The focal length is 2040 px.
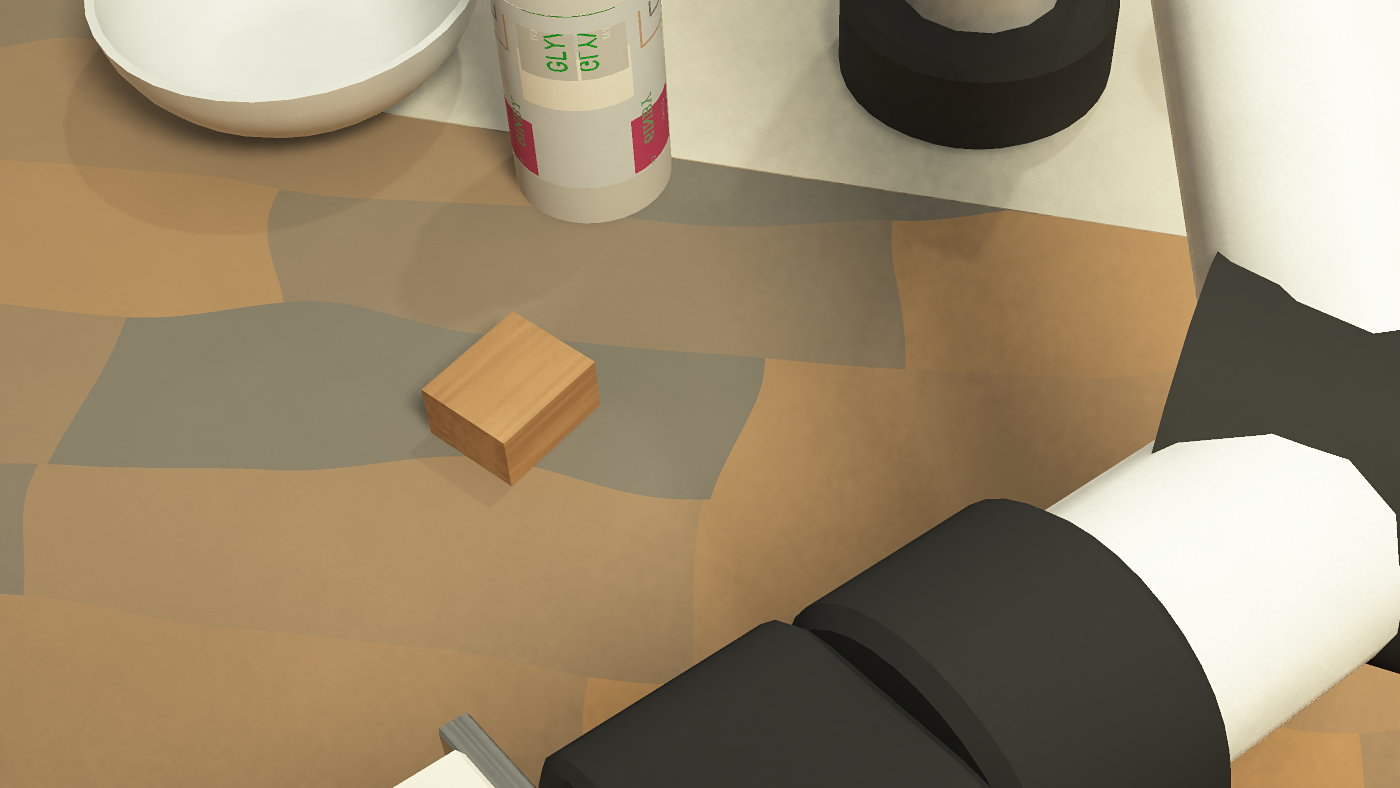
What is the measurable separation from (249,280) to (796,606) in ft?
0.667

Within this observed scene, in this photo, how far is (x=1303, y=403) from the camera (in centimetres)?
34.0

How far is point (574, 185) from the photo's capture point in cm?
61.6

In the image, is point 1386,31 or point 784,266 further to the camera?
point 784,266

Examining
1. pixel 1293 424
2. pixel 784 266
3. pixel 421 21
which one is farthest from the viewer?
pixel 421 21

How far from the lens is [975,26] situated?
2.044ft

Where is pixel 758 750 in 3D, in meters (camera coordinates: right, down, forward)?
(0.009, 0.053, 0.301)

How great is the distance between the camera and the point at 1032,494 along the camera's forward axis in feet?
1.819

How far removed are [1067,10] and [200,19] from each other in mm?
287

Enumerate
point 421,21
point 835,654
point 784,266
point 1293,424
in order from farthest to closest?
point 421,21
point 784,266
point 1293,424
point 835,654

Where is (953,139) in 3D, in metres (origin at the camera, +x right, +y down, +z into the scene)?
(0.079, -0.079, 0.635)

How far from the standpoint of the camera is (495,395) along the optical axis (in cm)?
56.0

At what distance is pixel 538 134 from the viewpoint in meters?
0.604

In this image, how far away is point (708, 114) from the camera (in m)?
0.657

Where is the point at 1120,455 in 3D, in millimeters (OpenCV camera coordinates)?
(116, 17, 562)

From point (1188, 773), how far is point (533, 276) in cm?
34.4

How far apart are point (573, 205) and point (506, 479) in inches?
4.01

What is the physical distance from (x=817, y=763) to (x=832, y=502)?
0.850 feet

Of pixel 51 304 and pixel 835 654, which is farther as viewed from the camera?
pixel 51 304

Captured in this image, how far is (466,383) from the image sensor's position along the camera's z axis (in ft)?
1.848

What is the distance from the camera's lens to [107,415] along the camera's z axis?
58.6 cm

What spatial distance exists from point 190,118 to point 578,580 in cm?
20.2
